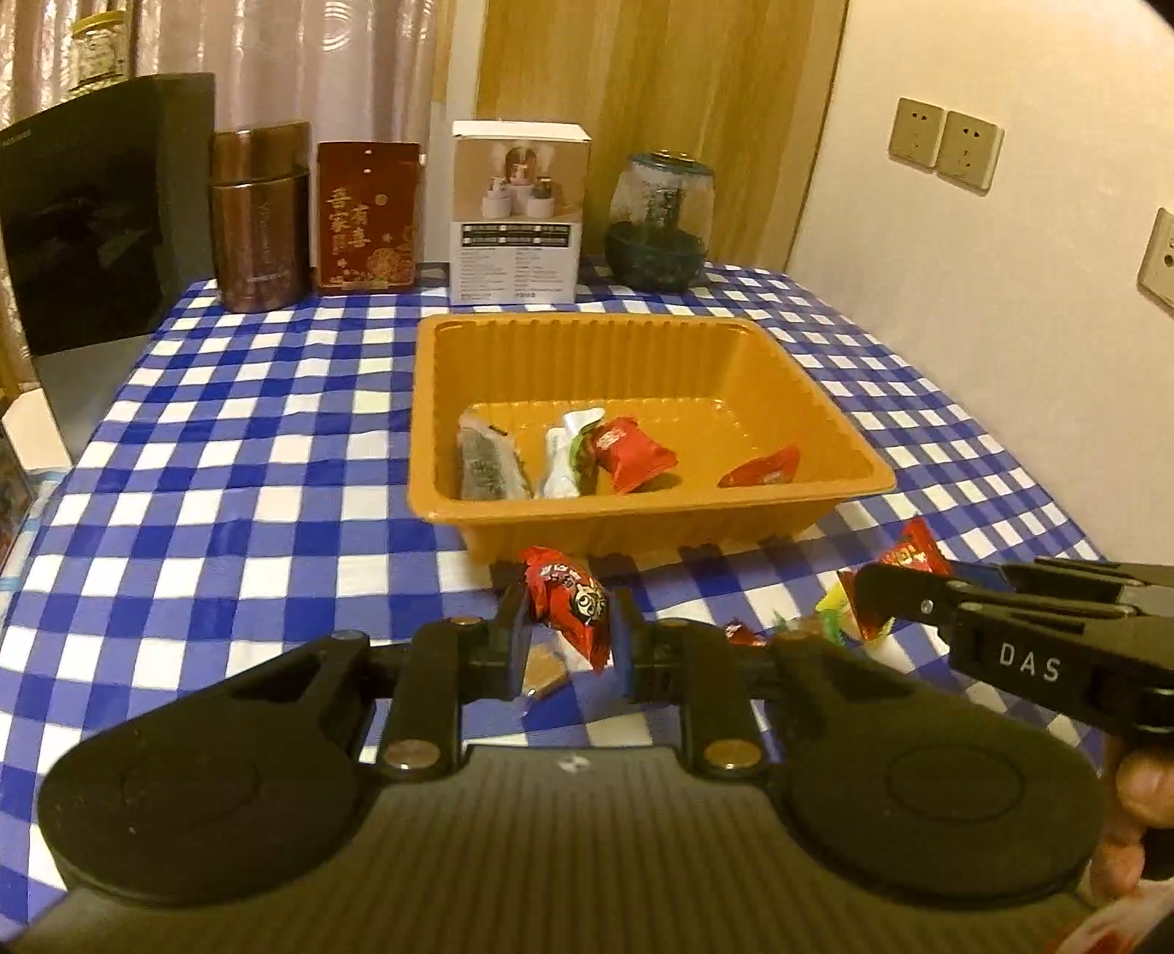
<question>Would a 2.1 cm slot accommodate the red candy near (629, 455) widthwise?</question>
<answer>No.</answer>
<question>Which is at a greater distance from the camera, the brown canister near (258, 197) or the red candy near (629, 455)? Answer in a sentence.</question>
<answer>The more distant is the brown canister.</answer>
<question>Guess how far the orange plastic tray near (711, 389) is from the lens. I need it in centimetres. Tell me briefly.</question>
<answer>45.0 cm or so.</answer>
